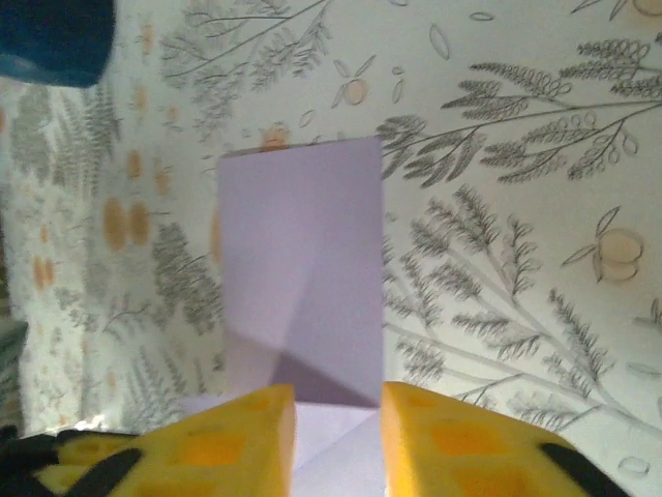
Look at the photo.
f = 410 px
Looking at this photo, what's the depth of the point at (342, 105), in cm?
15.4
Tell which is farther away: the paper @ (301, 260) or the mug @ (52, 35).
mug
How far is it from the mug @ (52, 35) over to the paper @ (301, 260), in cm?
22.1
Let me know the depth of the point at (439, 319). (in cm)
13.7
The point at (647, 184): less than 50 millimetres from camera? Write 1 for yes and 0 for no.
0
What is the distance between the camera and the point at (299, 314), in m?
0.180
